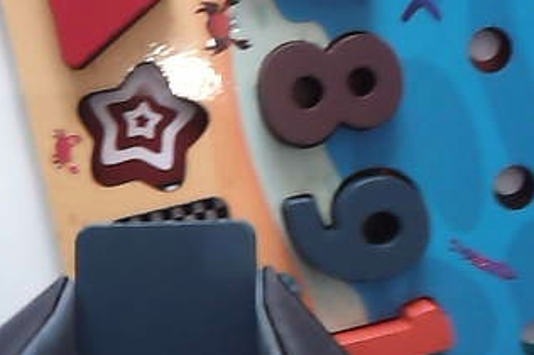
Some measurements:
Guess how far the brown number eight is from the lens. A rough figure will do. It's about 20 centimetres away.
